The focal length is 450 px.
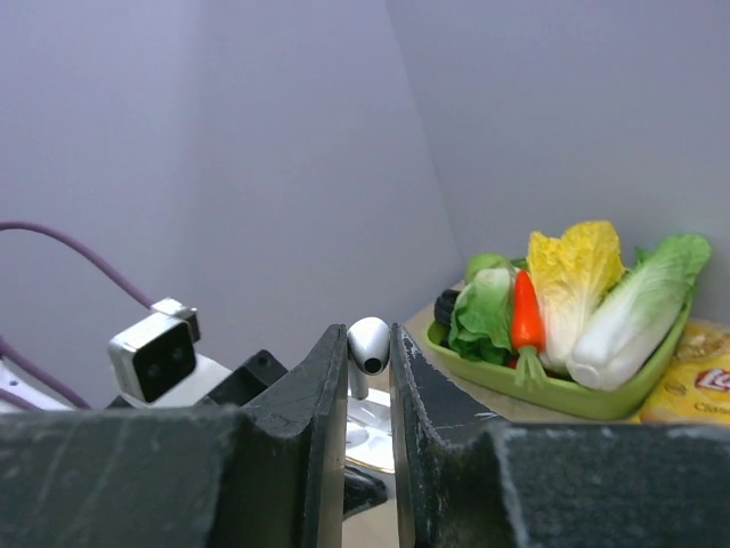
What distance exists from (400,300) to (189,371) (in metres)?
0.722

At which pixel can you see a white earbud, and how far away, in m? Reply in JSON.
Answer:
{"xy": [368, 340], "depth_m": 0.141}

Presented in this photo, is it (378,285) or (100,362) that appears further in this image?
(378,285)

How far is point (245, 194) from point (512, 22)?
0.505m

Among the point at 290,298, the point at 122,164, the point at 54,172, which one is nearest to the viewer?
the point at 54,172

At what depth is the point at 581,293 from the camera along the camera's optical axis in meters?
0.582

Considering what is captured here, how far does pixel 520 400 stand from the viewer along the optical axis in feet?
2.138

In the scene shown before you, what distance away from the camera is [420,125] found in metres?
0.943

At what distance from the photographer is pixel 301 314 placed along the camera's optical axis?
0.857 metres

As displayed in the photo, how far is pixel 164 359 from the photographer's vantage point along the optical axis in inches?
10.40

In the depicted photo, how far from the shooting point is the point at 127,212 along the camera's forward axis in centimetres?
67.1

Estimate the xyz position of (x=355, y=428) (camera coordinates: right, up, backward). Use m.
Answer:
(-0.010, -0.078, -0.237)

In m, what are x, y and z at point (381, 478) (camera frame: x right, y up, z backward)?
(0.004, -0.097, -0.220)

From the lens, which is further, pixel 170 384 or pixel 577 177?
pixel 577 177

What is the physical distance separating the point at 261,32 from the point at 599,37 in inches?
20.25

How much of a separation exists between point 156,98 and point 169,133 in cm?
5.1

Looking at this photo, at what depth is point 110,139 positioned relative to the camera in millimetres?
643

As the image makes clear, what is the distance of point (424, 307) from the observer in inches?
40.45
